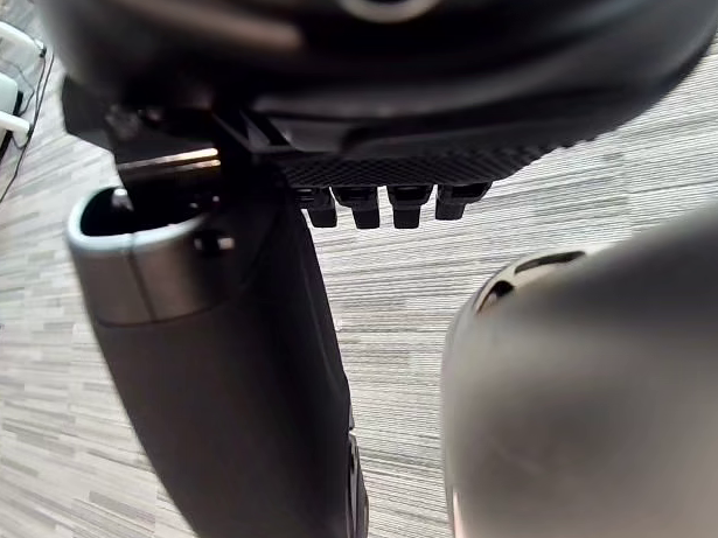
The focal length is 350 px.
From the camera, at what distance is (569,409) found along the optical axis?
5.79 inches

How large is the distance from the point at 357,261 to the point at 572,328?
53.3cm

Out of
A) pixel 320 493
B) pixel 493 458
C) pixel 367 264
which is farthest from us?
pixel 367 264

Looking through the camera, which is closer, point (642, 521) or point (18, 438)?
point (642, 521)

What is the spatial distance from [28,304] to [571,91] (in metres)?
1.733

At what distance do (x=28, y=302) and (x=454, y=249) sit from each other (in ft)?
4.963

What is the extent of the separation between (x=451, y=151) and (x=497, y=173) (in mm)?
23

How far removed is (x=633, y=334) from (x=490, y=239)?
0.442 m

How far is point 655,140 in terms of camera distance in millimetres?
496

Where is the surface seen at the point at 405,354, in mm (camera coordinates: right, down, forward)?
(84, 152, 625)

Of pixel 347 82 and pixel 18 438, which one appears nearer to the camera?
pixel 347 82

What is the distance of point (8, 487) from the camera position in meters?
1.187

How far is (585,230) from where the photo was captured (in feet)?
1.710

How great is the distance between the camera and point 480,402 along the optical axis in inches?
6.85

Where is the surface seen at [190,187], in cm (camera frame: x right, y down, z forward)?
(-2.4, -1.1, 5.1)

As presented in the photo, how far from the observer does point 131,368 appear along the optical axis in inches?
1.95

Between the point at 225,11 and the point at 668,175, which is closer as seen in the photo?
the point at 225,11

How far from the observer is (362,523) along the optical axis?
9.3 cm

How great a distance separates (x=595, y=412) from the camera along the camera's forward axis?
0.466ft

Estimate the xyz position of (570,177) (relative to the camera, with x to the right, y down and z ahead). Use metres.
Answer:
(0.328, -0.141, 0.542)

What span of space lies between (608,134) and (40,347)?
1.656m

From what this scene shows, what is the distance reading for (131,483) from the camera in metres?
0.898

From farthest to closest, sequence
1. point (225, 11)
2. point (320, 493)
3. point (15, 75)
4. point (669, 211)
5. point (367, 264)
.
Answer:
1. point (15, 75)
2. point (367, 264)
3. point (669, 211)
4. point (320, 493)
5. point (225, 11)
